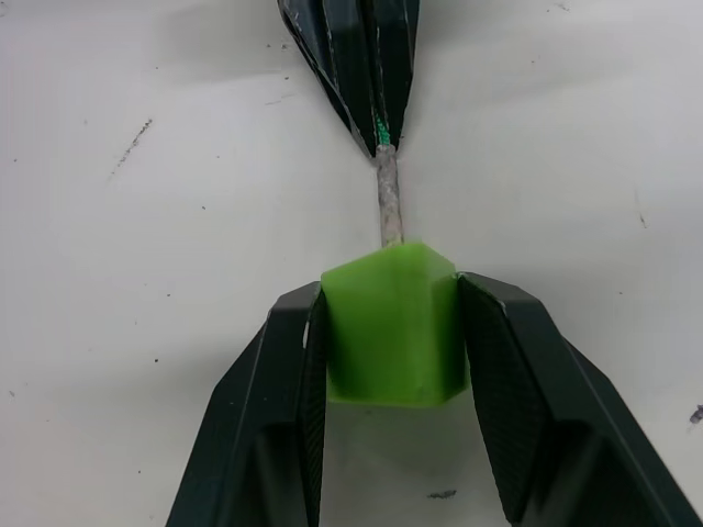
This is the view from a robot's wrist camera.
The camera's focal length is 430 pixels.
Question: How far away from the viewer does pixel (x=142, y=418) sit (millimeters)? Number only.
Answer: 95

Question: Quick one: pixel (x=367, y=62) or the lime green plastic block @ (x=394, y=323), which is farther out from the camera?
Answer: pixel (x=367, y=62)

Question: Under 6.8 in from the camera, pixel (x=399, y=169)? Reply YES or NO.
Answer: YES.

